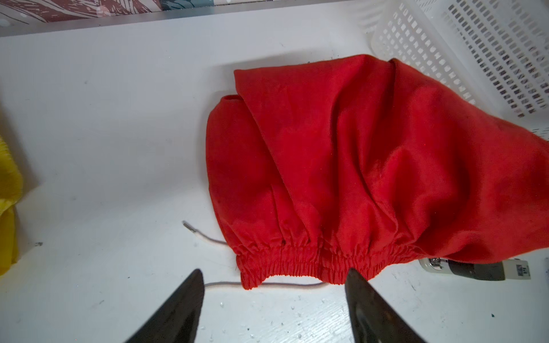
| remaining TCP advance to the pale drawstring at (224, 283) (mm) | 85 |
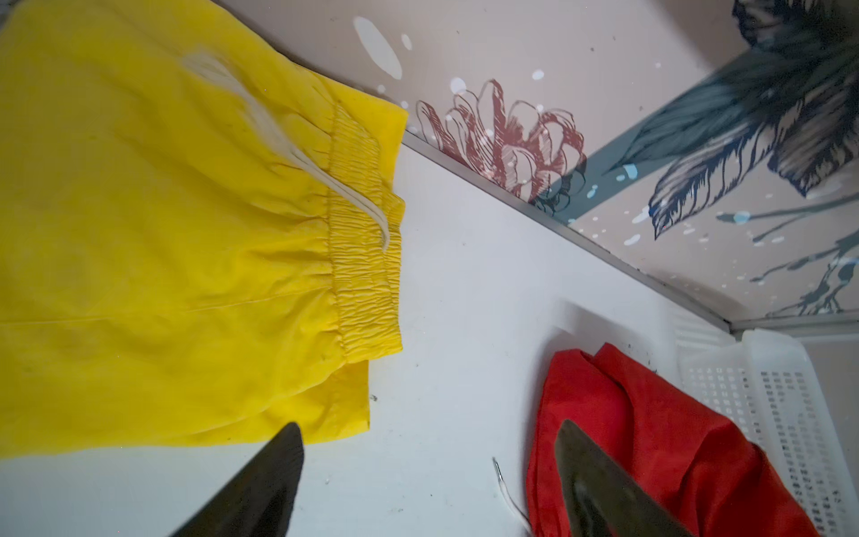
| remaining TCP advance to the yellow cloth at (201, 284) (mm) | 113 |
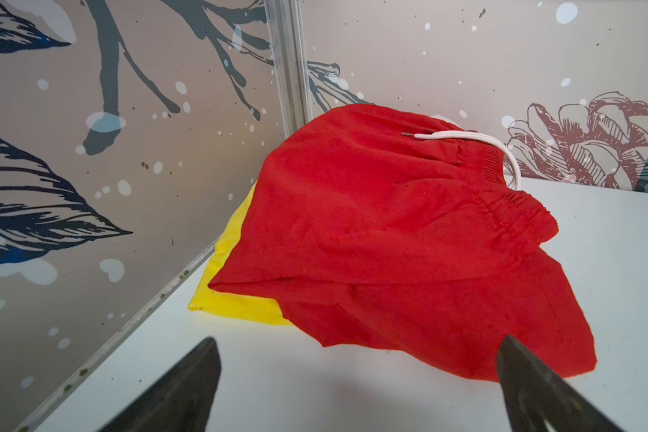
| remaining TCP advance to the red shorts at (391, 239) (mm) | 107 |
